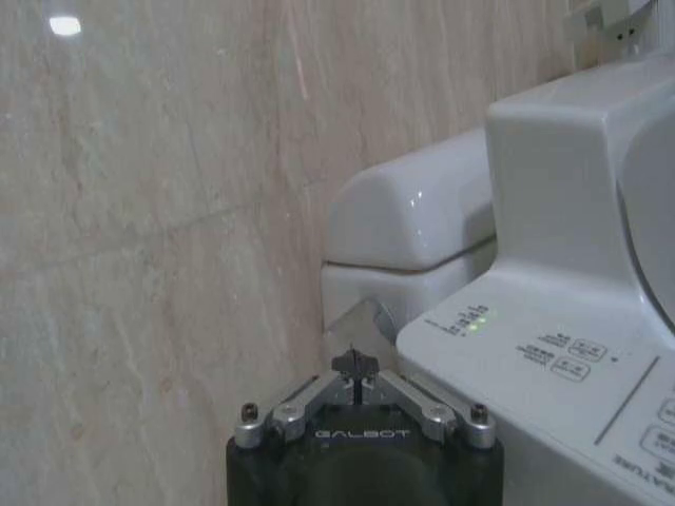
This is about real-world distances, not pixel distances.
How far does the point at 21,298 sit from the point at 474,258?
33.0cm

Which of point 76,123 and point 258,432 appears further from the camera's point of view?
point 76,123

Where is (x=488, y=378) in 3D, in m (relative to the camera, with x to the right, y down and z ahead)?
(0.066, 0.038, 0.149)

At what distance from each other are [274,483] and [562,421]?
0.102 meters

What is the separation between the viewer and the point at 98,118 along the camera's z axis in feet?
0.894

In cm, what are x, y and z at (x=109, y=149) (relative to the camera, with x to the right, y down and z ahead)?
(-18.1, -6.8, 27.4)

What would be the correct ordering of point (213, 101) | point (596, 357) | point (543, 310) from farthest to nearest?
point (213, 101)
point (543, 310)
point (596, 357)

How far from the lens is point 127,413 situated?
0.264m

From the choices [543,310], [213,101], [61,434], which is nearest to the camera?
[543,310]

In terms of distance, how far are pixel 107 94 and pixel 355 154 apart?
9.44 inches

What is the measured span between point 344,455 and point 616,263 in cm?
15.4

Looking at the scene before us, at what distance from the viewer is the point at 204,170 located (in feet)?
1.017

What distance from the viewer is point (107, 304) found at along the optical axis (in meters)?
0.264

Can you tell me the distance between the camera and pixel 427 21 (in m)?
0.474

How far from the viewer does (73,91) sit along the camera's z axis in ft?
0.872

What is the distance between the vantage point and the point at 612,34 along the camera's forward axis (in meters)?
0.612

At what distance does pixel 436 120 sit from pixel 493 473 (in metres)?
0.415

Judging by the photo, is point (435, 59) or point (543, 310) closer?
point (543, 310)

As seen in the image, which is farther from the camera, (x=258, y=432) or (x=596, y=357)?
(x=596, y=357)

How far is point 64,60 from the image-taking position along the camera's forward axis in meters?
0.265

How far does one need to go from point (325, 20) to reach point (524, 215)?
293 millimetres

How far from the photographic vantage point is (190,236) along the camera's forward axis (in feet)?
0.980

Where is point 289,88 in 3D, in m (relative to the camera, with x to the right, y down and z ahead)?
(-0.050, -0.137, 0.361)
